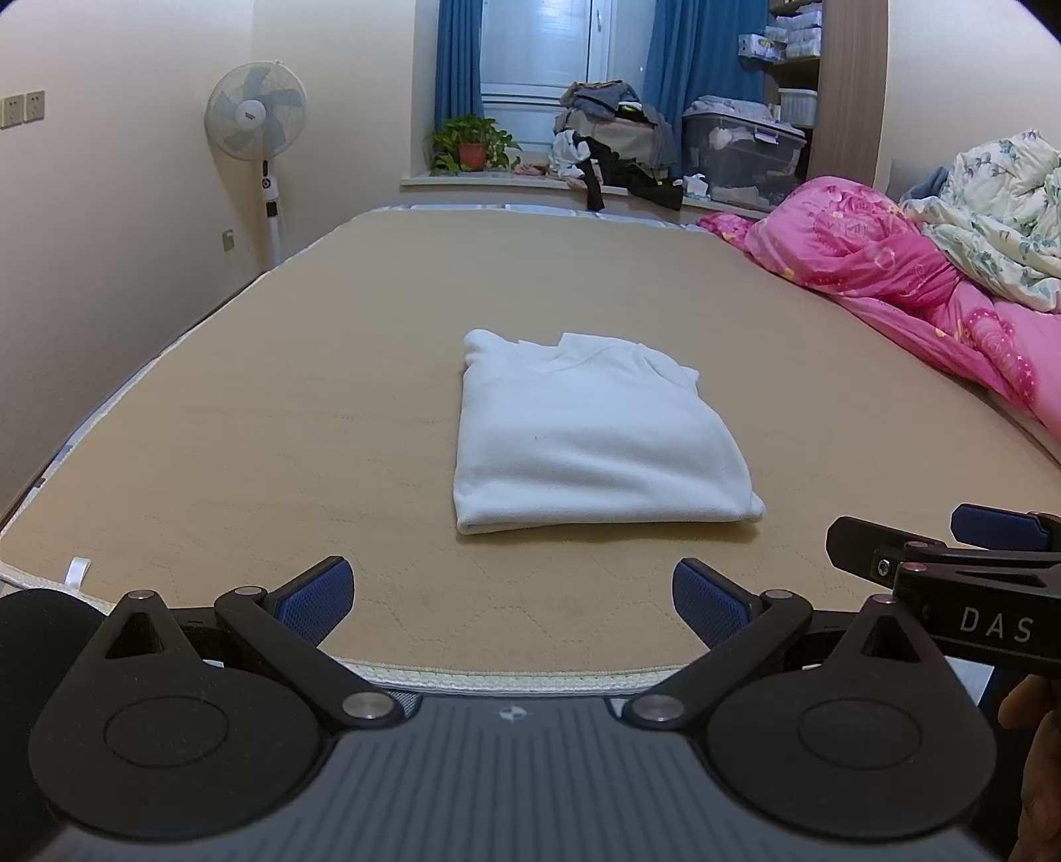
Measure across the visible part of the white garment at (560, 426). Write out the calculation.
Actual span ≈ 22.2 cm
Edges: (459, 432), (721, 419)
Span in the image = √((721 - 459)² + (432 - 419)²) = 262 px
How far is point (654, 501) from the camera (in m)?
0.363
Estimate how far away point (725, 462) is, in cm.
37.8
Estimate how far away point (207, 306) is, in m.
1.780
